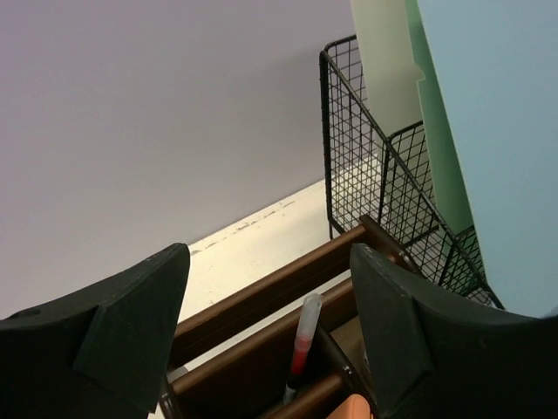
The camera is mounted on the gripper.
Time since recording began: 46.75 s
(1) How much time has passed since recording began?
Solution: 46.75 seconds have passed since recording began.
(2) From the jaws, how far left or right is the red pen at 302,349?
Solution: 1.9 cm right
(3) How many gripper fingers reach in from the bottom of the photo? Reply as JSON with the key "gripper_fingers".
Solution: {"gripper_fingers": 2}
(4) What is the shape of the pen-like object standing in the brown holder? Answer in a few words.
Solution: Long, thin and rounded at the top
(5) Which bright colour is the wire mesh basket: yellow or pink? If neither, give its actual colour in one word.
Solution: Black
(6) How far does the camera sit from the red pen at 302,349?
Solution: about 21.2 cm
